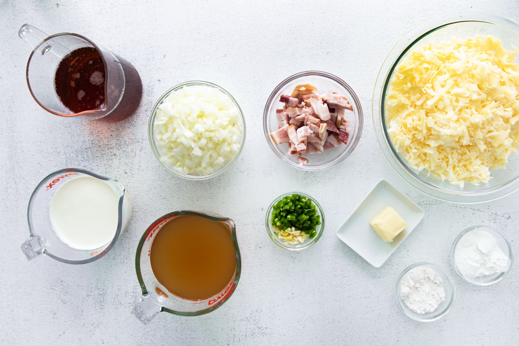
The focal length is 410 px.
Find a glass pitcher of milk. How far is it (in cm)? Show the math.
Location: (76, 216)
Opposite edges: (22, 244), (126, 193)
Size in pixels = sqrt((126 - 22)^2 + (244 - 193)^2) = 116 px
Real size ≈ 13.0 cm
Distance = focal length * real size / size in pixels = 410 * 13.0 / 116 = 45.9 cm
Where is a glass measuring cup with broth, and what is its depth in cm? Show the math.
Location: (187, 264)
Opposite edges: (136, 316), (230, 219)
Size in pixels = sqrt((230 - 136)^2 + (316 - 219)^2) = 135 px
Real size ≈ 14.6 cm
Distance = focal length * real size / size in pixels = 410 * 14.6 / 135 = 44.3 cm
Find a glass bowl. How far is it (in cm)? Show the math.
Location: (322, 86)
Opposite edges: (297, 73), (330, 166)
Size in pixels = sqrt((330 - 297)^2 + (166 - 73)^2) = 99 px
Real size ≈ 11.4 cm
Distance = focal length * real size / size in pixels = 410 * 11.4 / 99 = 47.2 cm
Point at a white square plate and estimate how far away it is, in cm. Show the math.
Location: (366, 234)
Opposite edges: (354, 250), (403, 194)
Size in pixels = sqrt((403 - 354)^2 + (250 - 194)^2) = 74 px
Real size ≈ 8.8 cm
Distance = focal length * real size / size in pixels = 410 * 8.8 / 74 = 48.8 cm
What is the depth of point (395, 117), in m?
0.432
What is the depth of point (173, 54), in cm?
49.0
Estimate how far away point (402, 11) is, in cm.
48.3
